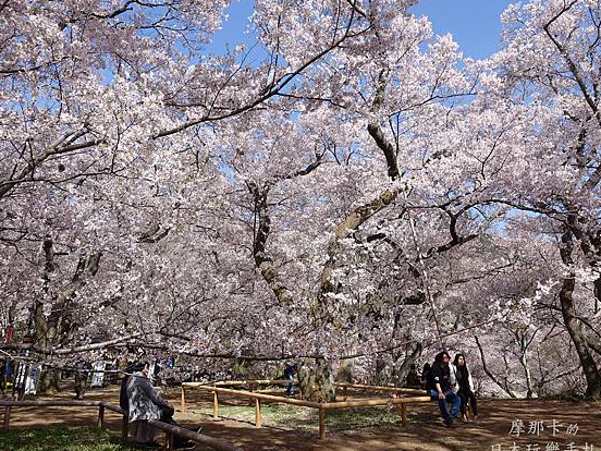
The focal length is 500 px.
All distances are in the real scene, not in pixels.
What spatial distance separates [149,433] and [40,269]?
716cm

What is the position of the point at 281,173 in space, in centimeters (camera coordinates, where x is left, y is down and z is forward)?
(62, -168, 1619)

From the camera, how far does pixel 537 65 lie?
49.6 feet

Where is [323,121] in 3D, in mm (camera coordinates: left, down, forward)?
(-798, -3550, 17077)

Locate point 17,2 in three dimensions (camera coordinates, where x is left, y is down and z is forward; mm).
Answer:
(3339, -2631, 5902)

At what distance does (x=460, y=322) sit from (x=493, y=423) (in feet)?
38.0

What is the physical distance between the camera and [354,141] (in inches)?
712

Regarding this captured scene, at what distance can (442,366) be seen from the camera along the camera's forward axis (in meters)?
10.7

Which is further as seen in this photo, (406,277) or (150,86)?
(406,277)

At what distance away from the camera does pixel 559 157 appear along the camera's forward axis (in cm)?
1315

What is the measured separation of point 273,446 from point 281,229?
11.8m

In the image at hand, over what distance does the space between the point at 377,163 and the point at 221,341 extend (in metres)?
12.1

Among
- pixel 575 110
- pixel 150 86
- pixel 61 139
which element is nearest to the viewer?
pixel 61 139

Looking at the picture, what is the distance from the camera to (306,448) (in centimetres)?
857

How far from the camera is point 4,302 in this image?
11646 mm

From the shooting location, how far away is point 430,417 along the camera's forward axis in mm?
11706

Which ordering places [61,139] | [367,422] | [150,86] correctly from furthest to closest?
[367,422]
[150,86]
[61,139]

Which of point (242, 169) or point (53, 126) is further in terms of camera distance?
point (242, 169)

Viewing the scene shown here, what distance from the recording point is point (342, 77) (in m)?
7.67

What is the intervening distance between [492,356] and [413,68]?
22.1 meters

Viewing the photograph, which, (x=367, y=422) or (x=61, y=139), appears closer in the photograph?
(x=61, y=139)

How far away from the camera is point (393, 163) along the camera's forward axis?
13.3 m

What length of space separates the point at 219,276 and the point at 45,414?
6335 mm
